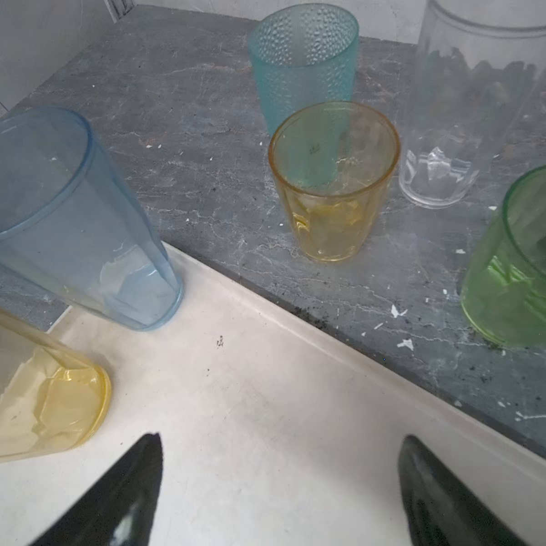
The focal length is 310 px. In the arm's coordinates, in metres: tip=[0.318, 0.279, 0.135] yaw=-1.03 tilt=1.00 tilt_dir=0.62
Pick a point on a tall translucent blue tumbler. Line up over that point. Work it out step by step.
Tall translucent blue tumbler: at (48, 209)
Going straight down, the gripper lands at: (299, 456)
Offset right in the picture ≈ -0.094 m
Offset up in the picture ≈ 0.084 m
Picture right, in the arm's axes = (cos(yaw), sin(yaw)) = (cos(-1.03), sin(-1.03)) = (0.515, -0.857)
Picture up, in the arm's axes = (-sin(yaw), cos(yaw)) = (0.857, 0.515)
Move = offset right · picture right + offset up · picture up = -0.094 · (0.515, -0.857) + 0.084 · (0.857, 0.515) = (0.024, 0.124) m
New position = tip + move = (0.318, 0.279) + (0.024, 0.124) = (0.342, 0.403) m
Length of the move = √(0.024² + 0.124²) = 0.126 m
Lined up to begin with (within 0.02 m)? 0.126 ≥ 0.02, so no
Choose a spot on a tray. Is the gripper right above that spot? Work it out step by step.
Tray: at (281, 417)
Going straight down, the gripper lands at: (299, 456)
Offset right in the picture ≈ -0.010 m
Offset up in the picture ≈ 0.021 m
Picture right, in the arm's axes = (cos(yaw), sin(yaw)) = (cos(-1.03), sin(-1.03)) = (0.515, -0.857)
Picture up, in the arm's axes = (-sin(yaw), cos(yaw)) = (0.857, 0.515)
Move = offset right · picture right + offset up · picture up = -0.010 · (0.515, -0.857) + 0.021 · (0.857, 0.515) = (0.013, 0.019) m
New position = tip + move = (0.318, 0.279) + (0.013, 0.019) = (0.331, 0.298) m
Length of the move = √(0.013² + 0.019²) = 0.023 m
Lined up (within 0.02 m)? 0.023 ≥ 0.02, so no
